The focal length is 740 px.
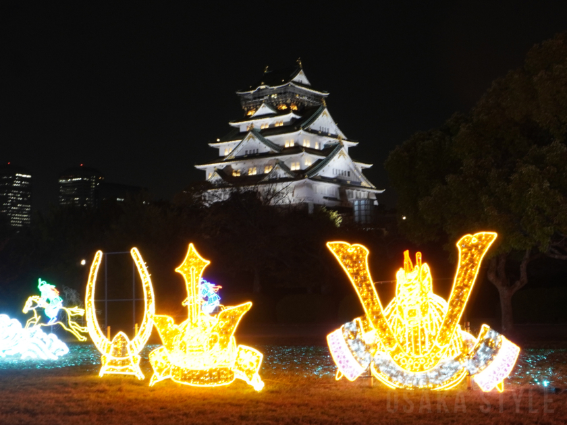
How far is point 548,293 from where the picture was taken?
79.3 feet

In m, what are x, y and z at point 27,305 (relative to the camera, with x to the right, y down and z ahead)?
(-5.75, 2.08, 16.53)

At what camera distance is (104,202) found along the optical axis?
49.8m

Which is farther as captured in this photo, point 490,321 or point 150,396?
point 490,321

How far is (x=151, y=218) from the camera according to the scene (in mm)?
32250

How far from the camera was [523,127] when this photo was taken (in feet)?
55.3

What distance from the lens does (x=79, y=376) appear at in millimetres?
12352

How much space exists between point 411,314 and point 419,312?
0.11 metres

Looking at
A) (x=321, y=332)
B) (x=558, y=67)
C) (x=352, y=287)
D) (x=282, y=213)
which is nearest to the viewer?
(x=558, y=67)

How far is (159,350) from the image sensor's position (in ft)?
34.9

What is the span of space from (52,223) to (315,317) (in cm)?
1896

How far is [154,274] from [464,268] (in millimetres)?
22032

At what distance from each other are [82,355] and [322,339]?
23.2ft

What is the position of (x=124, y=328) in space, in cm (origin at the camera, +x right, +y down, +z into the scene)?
(-578, 421, 2677)

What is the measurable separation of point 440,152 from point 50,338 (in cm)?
1040

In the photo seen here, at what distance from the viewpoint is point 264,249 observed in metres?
29.9

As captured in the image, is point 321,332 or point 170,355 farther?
point 321,332

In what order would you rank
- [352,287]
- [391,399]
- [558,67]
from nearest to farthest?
[391,399] → [558,67] → [352,287]

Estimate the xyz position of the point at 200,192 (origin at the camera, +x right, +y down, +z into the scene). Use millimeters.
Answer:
(-4619, -1103, 40781)

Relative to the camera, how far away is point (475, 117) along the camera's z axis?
17.1 m

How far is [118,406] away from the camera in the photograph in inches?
364

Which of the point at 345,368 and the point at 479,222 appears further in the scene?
the point at 479,222

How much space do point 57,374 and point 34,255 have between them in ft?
86.5
